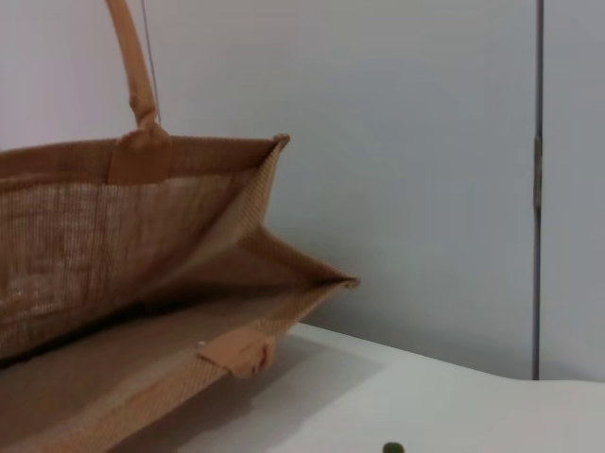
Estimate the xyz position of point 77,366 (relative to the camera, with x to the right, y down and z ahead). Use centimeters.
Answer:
(-16.0, 9.7, 40.1)

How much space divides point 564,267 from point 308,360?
7.58 inches

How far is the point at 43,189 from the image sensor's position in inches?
13.66

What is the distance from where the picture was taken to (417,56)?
386mm

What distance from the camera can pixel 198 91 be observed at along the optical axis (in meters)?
0.551

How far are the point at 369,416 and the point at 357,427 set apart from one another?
14 millimetres

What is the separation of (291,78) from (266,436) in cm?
27.5

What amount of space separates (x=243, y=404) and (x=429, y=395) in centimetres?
12.3

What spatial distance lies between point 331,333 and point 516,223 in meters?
0.184

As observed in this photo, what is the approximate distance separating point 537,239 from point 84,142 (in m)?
0.286

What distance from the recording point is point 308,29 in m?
0.442

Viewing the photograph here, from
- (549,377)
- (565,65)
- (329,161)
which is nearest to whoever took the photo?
(565,65)

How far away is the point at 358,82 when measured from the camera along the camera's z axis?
422 millimetres

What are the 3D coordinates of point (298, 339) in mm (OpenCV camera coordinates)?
(-9, 93, 476)

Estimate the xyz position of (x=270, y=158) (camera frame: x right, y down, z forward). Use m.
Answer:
(-0.027, -0.049, 0.401)

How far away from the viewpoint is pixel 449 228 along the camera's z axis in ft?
1.328

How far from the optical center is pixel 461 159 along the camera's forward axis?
385mm

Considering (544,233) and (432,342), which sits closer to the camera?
(544,233)

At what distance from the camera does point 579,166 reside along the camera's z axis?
0.339m

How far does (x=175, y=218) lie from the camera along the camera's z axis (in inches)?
16.25

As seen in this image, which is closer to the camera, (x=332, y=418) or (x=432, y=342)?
(x=332, y=418)

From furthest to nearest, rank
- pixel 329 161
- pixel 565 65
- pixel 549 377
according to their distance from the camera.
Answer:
pixel 329 161, pixel 549 377, pixel 565 65

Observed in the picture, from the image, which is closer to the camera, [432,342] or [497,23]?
[497,23]
